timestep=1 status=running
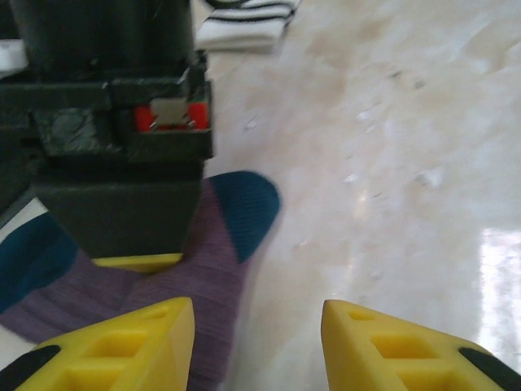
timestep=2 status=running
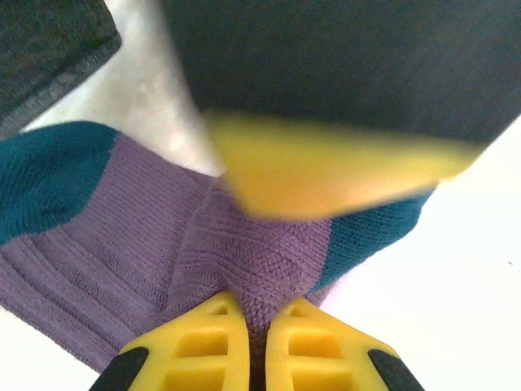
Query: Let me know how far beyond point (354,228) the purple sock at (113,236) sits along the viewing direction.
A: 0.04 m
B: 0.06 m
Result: A
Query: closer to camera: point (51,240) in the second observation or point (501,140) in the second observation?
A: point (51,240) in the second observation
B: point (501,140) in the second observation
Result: A
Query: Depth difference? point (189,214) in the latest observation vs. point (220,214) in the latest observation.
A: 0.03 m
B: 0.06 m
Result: A
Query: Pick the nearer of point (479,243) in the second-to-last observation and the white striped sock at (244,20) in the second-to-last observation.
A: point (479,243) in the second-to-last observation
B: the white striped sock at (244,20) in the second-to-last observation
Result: A
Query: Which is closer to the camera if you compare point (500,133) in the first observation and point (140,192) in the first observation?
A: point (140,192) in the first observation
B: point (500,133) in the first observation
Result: A
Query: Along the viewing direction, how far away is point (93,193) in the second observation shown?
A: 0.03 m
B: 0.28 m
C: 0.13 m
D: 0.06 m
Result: C
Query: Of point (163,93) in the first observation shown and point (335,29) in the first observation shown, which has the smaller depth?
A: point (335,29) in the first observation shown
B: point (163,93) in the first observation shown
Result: B
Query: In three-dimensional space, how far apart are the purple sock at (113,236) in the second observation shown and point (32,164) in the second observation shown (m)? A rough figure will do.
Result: 0.04 m
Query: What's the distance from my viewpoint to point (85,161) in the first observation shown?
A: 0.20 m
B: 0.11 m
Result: B
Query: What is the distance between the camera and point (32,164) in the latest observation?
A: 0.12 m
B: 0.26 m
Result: A
